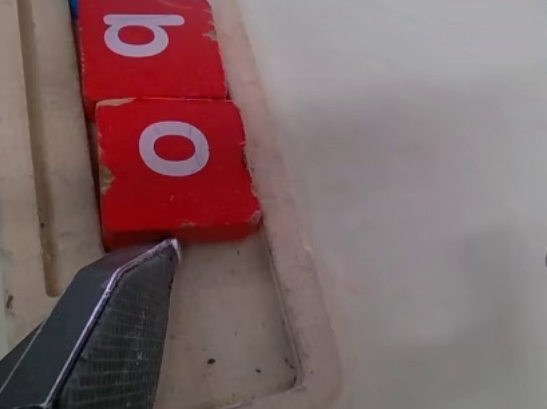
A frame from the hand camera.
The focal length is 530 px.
### how far is pixel (186, 328) from pixel (20, 336) in real life
No need to be exact. Reply in plain English.
The estimated distance from pixel (186, 328) to pixel (20, 336) is 1 in.

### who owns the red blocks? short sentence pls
Can't tell who owns them from the photo.

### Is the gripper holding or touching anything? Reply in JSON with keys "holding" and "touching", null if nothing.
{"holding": null, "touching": "the near edge of the closest red block, or very nearly"}

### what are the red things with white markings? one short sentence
They're worn red blocks with white letters on them.

### What is the distance between the camera and the wooden tray located at (249, 406)? No need to be exact. Reply in plain English.
In this image, the depth of the wooden tray located at (249, 406) is roughly 4 in.

### Compare pixel (103, 333) with pixel (51, 62): which one is closer to the camera? Reply in plain English.
Checking pixel (103, 333) against pixel (51, 62), the one with less depth is pixel (103, 333).

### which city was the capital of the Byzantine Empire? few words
Constantinople, now Istanbul

### Depth reading at pixel (495, 394)? No need to be exact. Reply in plain English.
By my estimate, pixel (495, 394) is 4 in from the camera.

